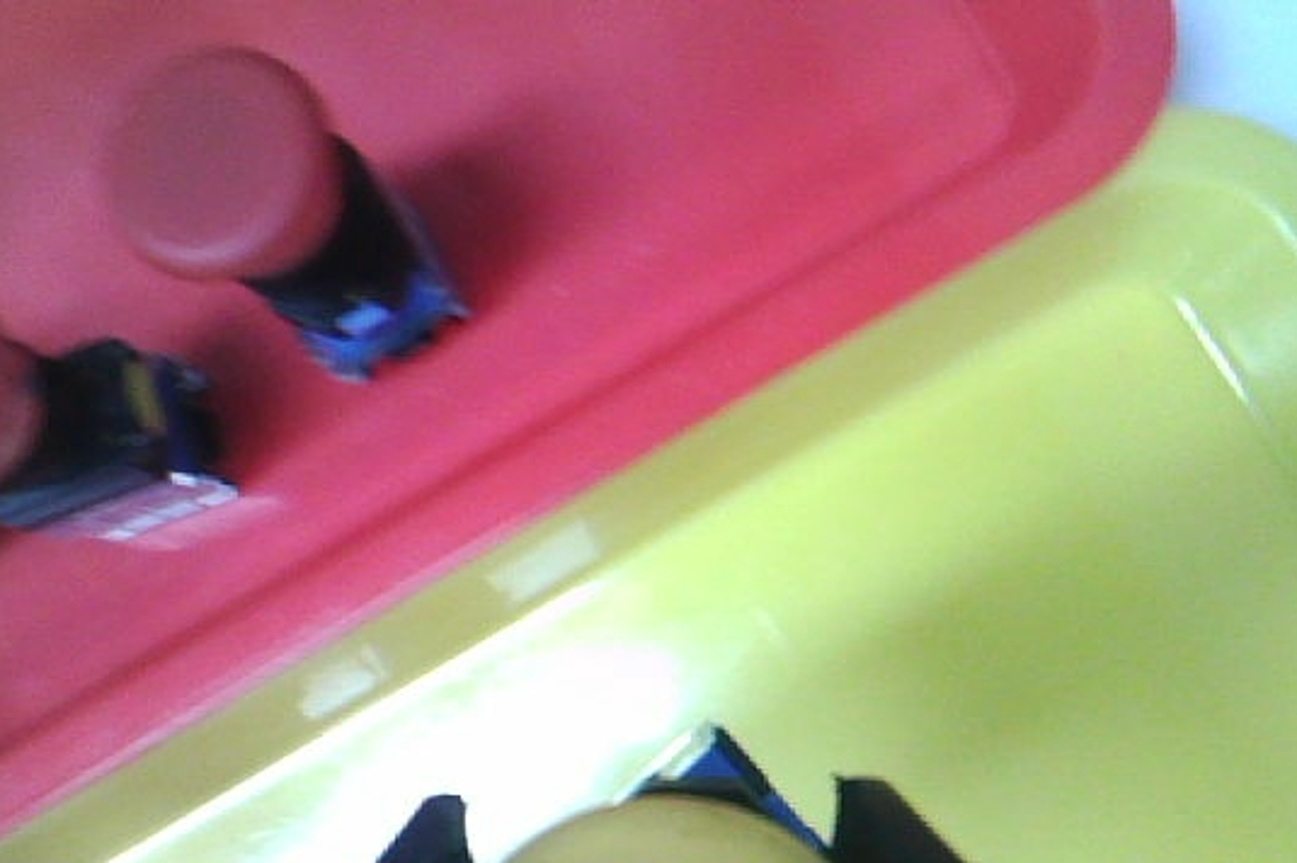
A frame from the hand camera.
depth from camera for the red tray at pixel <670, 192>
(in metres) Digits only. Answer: 0.257
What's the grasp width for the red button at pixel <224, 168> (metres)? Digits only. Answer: 0.036
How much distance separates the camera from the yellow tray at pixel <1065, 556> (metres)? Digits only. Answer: 0.241
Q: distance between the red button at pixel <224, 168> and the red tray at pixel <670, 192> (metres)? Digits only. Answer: 0.099
